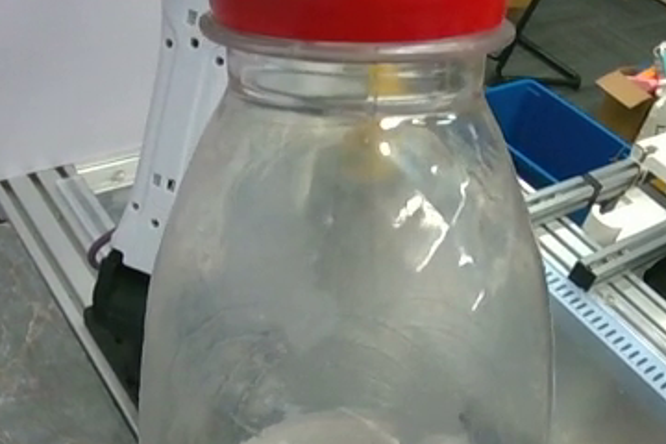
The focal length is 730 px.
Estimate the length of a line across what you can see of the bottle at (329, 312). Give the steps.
True size ≈ 5.3 cm
Opposite edges: (148, 312), (548, 312)
Size in the image = 548 − 148 = 400 px
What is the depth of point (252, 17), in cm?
8.1
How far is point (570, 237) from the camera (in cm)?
88.1
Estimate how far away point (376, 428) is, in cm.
8.5
